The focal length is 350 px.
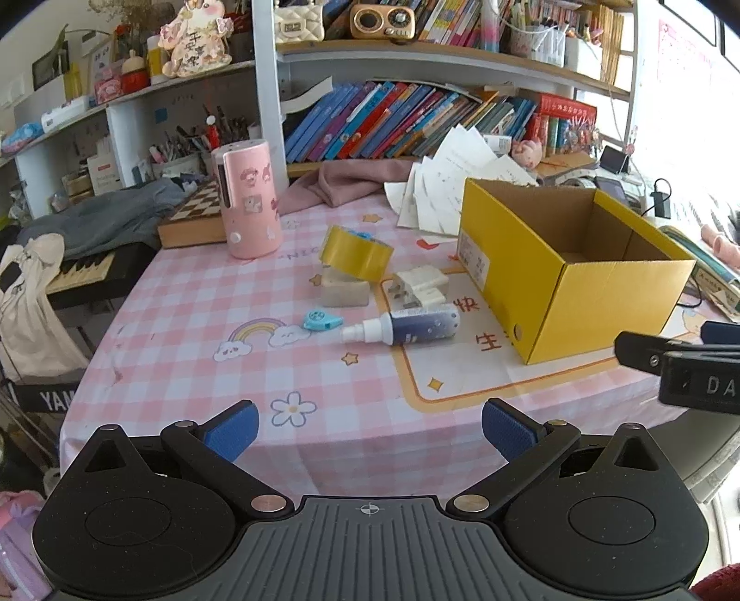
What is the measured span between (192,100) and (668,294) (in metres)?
1.15

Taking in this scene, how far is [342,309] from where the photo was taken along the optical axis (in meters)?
0.39

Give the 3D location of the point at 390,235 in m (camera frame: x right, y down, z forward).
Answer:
(0.029, -0.132, 0.533)

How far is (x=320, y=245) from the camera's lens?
0.51 meters

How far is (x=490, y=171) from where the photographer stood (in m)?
0.70

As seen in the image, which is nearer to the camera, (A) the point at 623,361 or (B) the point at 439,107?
(A) the point at 623,361

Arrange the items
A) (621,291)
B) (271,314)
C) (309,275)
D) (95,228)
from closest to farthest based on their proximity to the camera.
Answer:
(621,291), (271,314), (309,275), (95,228)

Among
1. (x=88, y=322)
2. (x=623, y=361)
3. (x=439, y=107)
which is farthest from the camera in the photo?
(x=88, y=322)

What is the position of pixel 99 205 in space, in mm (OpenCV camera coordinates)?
(-606, -253, 561)

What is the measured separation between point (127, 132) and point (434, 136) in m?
0.80

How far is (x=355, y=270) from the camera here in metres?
0.38

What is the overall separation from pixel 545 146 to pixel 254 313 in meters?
0.87

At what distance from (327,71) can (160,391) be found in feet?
2.87

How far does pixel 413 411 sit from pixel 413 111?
70.8 centimetres

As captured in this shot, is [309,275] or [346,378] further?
[309,275]

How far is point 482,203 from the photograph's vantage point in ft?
1.22

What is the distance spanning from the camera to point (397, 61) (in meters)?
0.73

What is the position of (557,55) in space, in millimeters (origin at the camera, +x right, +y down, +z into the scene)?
(429, -611, 535)

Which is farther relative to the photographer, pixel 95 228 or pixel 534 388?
pixel 95 228

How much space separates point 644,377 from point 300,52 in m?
0.84

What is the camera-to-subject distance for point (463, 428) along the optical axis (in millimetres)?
275

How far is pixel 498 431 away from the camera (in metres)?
0.12

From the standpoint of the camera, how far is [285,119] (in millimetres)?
687
